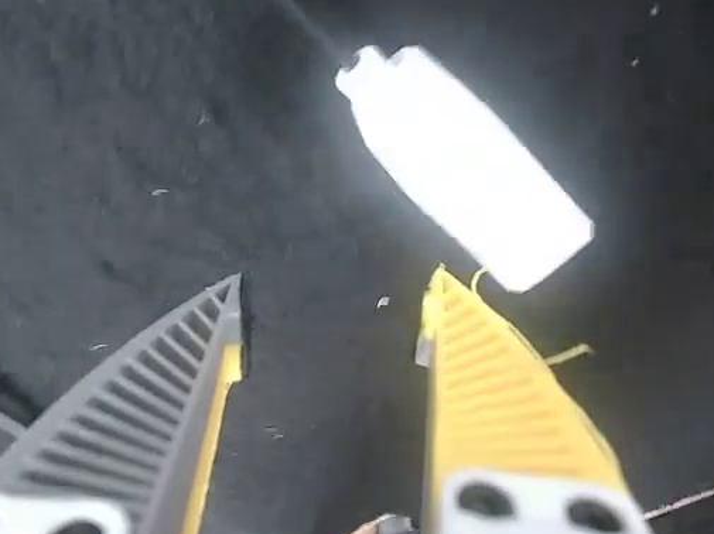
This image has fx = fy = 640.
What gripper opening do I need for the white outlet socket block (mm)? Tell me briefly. 28 millimetres
